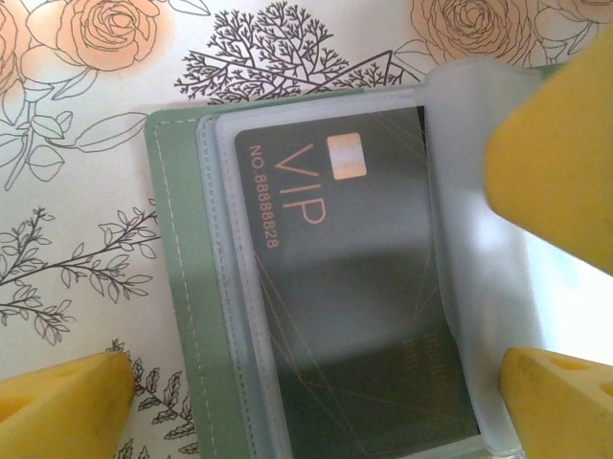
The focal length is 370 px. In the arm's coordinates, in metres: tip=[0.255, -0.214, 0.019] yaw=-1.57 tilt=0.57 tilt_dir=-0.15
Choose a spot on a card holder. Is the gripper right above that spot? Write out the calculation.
Card holder: at (177, 287)
Where the gripper would land: (316, 366)
Offset right in the image ≈ -0.034 m
Offset up in the image ≈ 0.020 m
Image right, in the arm's axes = (cos(yaw), sin(yaw)) = (cos(-1.57), sin(-1.57)) = (0.001, -1.000)
Image up, in the arm's axes = (-sin(yaw), cos(yaw)) = (1.000, 0.001)
Move = offset right · image right + offset up · image up = -0.034 · (0.001, -1.000) + 0.020 · (1.000, 0.001) = (0.020, 0.034) m
Target = tip + move = (0.255, -0.214) + (0.020, 0.034) = (0.275, -0.180) m
Distance to move = √(0.020² + 0.034²) = 0.039 m
Lined up (within 0.02 m)? 0.039 ≥ 0.02, so no
